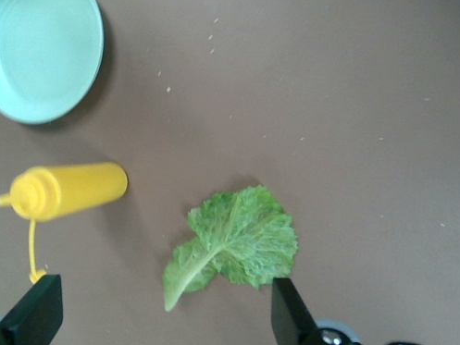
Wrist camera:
Suppose the leaf stays put and the gripper edges left from the camera's view. Does the gap between them shrink?
=> no
In the image, which direction should the yellow squeeze bottle at 44,194 be nudged to increase its distance from the leaf, left or right?
=> left
Should a rope on the yellow squeeze bottle at 44,194 be pulled leftwards to centre it in the frame?
=> no
Would panning the wrist camera slightly right bring the mint-green plate at 38,28 nearer the image centre?
=> no
